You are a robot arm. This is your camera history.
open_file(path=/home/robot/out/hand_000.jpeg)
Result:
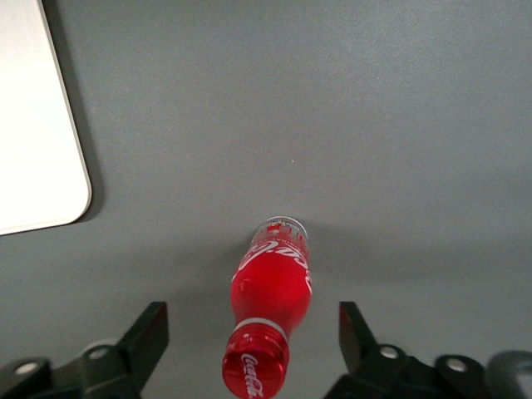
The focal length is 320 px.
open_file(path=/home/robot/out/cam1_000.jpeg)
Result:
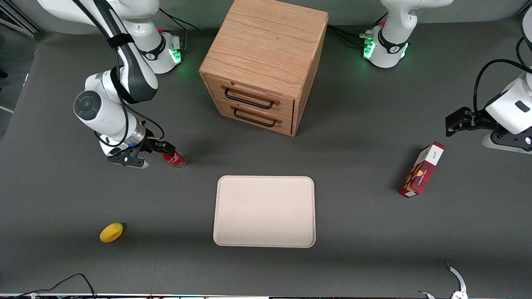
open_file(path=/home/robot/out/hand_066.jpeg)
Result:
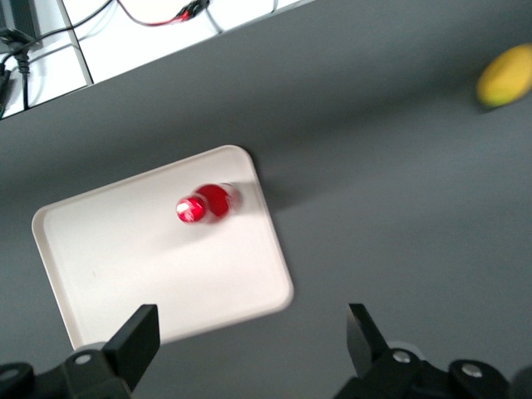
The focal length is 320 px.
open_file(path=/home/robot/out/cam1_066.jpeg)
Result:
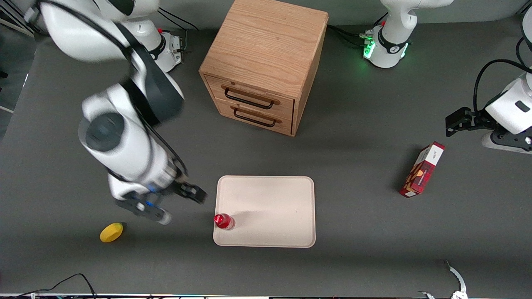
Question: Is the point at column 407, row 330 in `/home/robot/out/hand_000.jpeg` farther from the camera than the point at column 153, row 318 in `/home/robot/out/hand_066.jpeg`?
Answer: Yes.

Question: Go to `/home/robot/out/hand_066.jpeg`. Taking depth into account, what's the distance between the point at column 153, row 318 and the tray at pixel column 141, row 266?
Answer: 405 mm.

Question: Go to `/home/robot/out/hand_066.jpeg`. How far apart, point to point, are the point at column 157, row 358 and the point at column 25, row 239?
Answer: 291 mm.

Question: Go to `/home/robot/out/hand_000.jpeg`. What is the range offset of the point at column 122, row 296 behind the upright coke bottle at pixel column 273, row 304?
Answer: 153 mm.

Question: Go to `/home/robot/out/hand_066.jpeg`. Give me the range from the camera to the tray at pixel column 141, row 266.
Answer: 508 mm.

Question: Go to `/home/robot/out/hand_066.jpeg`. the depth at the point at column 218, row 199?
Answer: 394 mm.

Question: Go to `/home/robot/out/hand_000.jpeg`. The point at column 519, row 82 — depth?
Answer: 270 mm.

